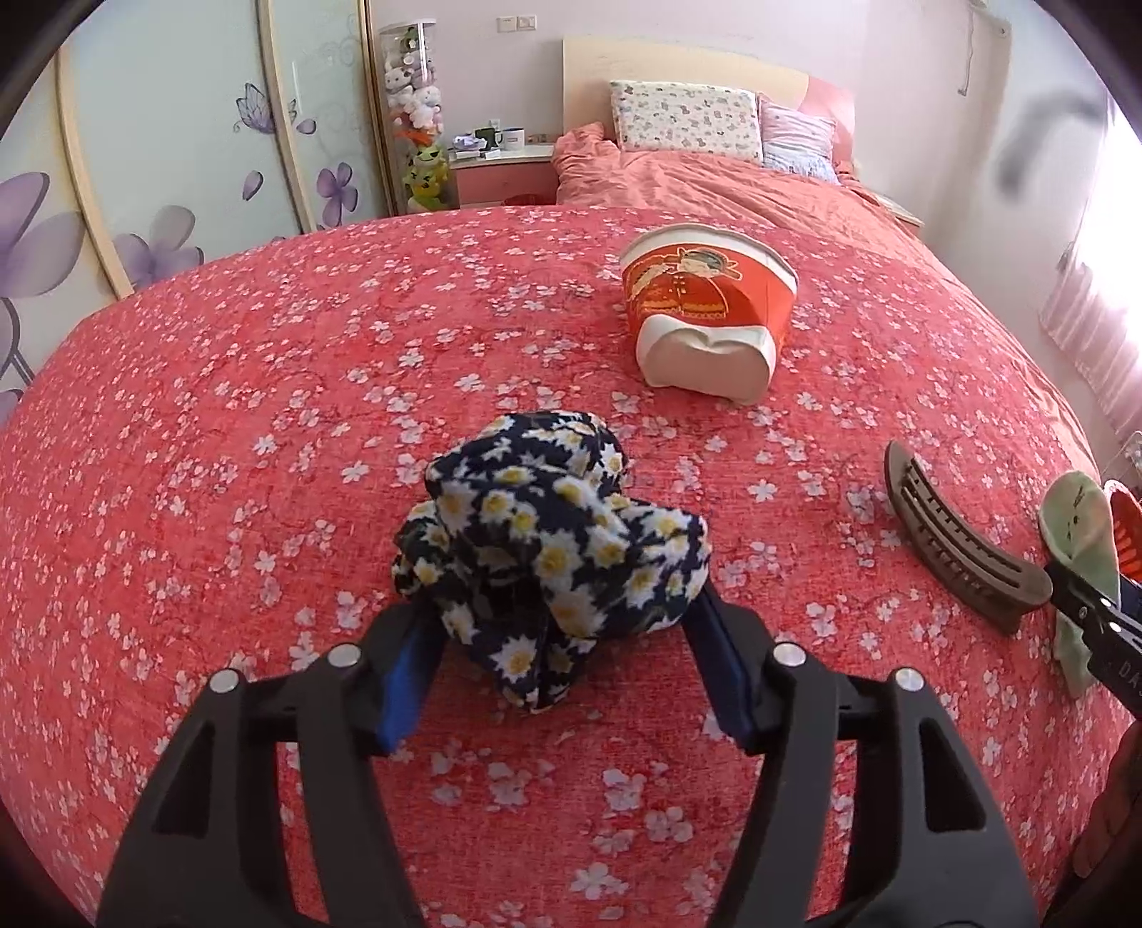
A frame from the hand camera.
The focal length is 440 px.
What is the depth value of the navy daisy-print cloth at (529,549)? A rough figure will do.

The depth is 3 in.

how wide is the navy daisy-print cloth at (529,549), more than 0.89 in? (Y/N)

Y.

